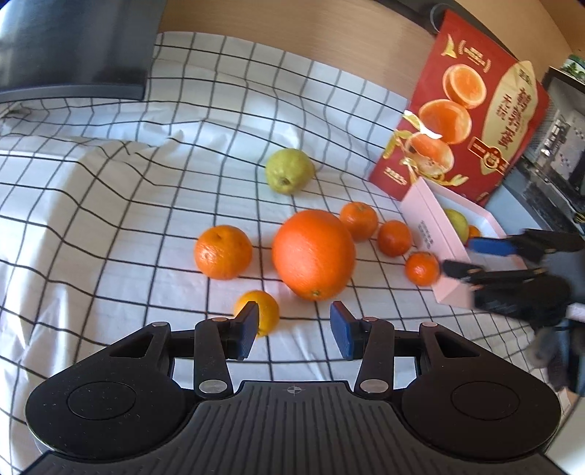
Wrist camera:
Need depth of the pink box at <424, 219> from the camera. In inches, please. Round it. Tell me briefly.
The depth of the pink box at <424, 219> is 14in.
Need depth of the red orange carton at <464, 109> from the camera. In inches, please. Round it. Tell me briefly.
The depth of the red orange carton at <464, 109> is 13in.
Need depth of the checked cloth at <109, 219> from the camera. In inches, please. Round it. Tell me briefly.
The depth of the checked cloth at <109, 219> is 9in.
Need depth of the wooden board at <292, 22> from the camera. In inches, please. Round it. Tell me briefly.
The depth of the wooden board at <292, 22> is 12in.
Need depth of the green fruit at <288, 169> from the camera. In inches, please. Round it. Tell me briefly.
The depth of the green fruit at <288, 169> is 12in.
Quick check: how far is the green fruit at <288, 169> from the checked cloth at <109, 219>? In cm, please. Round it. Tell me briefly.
As the crow flies, the green fruit at <288, 169> to the checked cloth at <109, 219> is 20cm.
